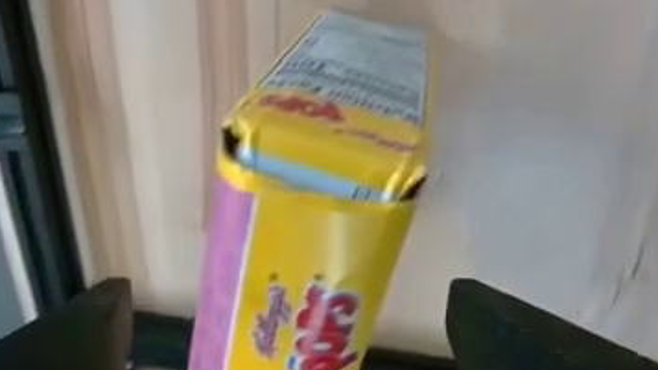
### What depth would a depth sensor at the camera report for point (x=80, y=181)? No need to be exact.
About 27 cm.

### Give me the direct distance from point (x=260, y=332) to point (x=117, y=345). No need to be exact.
About 3 cm.

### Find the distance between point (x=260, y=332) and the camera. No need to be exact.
About 12 cm.

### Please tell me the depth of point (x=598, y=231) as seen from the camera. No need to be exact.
About 24 cm.

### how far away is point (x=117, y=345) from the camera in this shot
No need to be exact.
About 9 cm.

